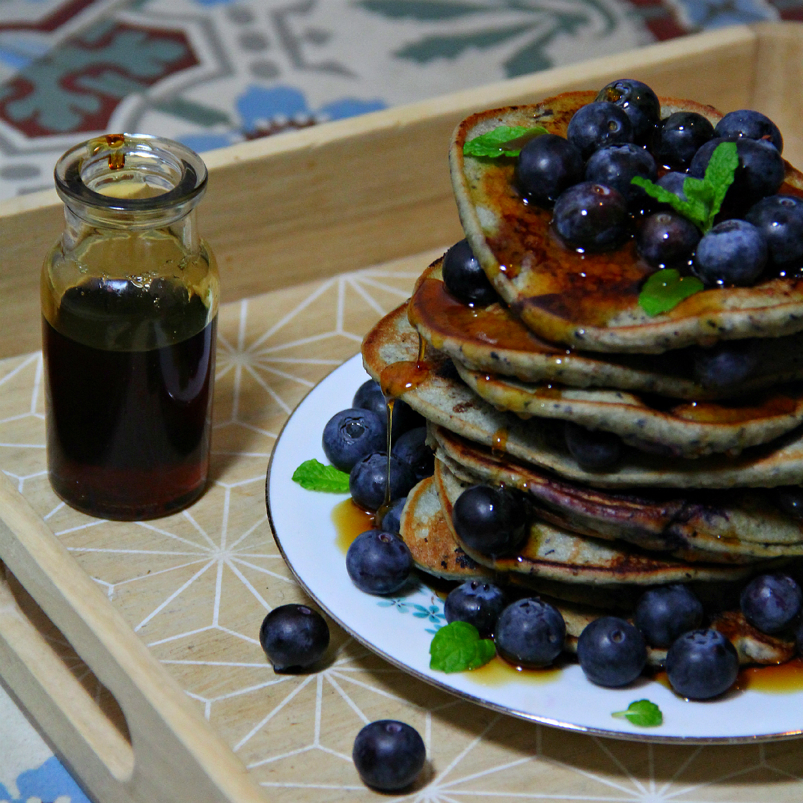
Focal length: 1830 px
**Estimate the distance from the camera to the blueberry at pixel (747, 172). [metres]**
About 0.362m

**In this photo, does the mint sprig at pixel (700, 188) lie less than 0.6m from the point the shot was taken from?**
Yes

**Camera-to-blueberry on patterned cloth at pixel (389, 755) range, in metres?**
About 0.357m

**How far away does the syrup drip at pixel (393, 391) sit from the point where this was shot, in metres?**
About 0.385m

